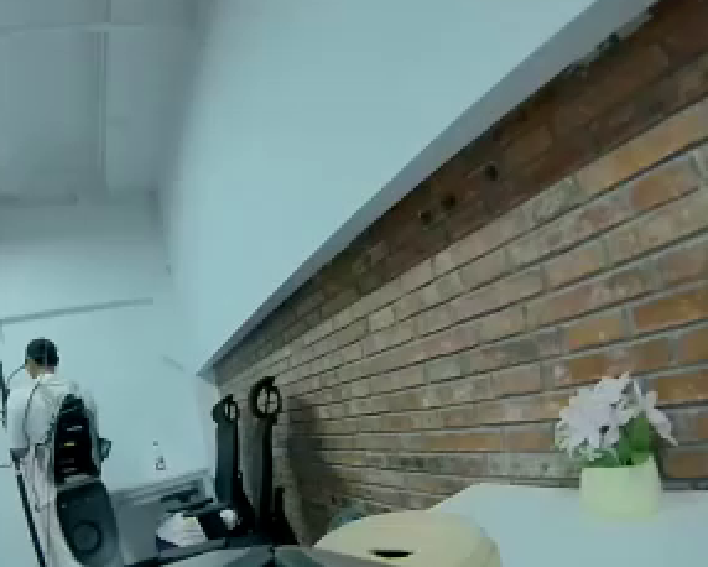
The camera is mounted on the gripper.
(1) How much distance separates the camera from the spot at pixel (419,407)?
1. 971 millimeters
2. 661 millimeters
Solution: 1.
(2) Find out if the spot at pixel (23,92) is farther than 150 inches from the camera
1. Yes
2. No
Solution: 2.
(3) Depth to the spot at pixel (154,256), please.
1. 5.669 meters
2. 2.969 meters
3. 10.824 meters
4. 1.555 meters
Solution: 2.
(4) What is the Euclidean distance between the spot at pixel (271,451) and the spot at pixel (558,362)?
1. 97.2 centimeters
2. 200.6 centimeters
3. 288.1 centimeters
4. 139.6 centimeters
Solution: 1.
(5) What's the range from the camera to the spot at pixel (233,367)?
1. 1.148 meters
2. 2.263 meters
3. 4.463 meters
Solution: 2.
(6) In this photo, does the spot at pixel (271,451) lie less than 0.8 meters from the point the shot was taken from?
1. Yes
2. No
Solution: 2.
